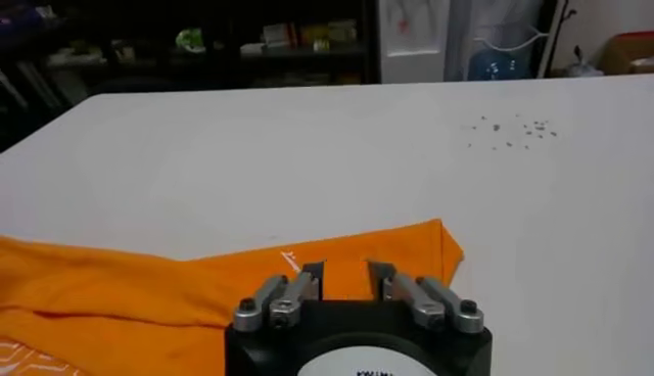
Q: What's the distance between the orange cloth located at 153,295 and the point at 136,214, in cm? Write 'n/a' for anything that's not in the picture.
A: 15.4
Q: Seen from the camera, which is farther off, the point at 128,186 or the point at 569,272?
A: point at 128,186
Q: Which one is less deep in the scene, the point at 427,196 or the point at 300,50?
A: point at 427,196
